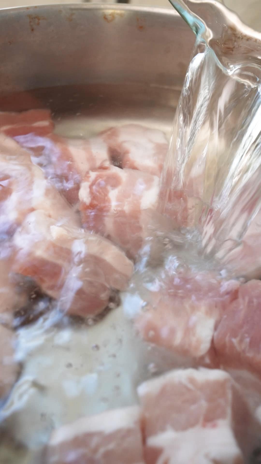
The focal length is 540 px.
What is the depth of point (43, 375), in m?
0.209
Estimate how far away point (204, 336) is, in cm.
21.2
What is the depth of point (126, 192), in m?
0.250
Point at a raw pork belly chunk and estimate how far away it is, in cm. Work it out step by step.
Location: (70, 264)
Endpoints: (15, 233), (121, 290)
Size in pixels = sqrt((121 - 15)^2 + (290 - 233)^2) = 120 px
True size ≈ 5.0 cm
Depth = focal length * true size / size in pixels = 540 * 5.0 / 120 = 22.5 cm
